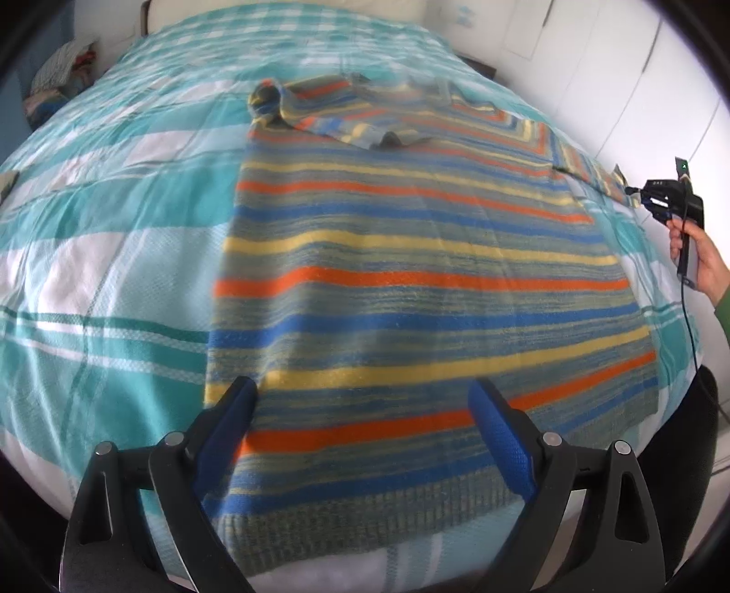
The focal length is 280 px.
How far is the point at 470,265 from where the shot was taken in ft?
0.55

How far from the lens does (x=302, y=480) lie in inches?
3.67

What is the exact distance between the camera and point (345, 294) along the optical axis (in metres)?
0.14

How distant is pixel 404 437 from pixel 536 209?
0.774 ft

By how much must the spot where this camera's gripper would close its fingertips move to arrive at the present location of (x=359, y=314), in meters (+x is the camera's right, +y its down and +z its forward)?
(-0.001, -0.028, 0.004)

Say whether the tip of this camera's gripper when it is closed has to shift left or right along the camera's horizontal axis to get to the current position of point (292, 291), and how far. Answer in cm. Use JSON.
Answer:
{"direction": "left", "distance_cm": 3.3}

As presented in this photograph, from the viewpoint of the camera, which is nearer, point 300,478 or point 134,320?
point 300,478

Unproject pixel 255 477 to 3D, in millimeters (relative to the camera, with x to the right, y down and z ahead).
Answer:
(-42, 69, 89)

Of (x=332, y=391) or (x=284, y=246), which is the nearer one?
(x=332, y=391)

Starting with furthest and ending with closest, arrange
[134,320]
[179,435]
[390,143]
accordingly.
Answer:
[390,143] → [134,320] → [179,435]

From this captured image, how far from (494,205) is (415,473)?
8.15 inches

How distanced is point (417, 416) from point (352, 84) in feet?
1.40

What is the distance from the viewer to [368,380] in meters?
0.12

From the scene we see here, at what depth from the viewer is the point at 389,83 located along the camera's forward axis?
346 mm

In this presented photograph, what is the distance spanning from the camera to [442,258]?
0.16m

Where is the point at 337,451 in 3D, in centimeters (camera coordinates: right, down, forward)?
(-1.0, 6.2, 10.3)

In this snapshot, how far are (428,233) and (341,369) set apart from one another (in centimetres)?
10.5

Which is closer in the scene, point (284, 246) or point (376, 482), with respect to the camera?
point (376, 482)

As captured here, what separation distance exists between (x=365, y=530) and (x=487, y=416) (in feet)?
0.23

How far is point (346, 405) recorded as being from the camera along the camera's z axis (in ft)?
0.37

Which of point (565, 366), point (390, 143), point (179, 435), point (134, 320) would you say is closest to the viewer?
point (179, 435)

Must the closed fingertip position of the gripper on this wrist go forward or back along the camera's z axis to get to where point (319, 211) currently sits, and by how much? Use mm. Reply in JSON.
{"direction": "forward", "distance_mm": 38}

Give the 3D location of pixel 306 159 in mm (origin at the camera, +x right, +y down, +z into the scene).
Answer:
(-44, -113, 203)

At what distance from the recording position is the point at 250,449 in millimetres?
94

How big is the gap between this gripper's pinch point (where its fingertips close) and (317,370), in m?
0.02

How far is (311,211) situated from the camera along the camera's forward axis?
0.17 meters

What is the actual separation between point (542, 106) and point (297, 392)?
185.2 centimetres
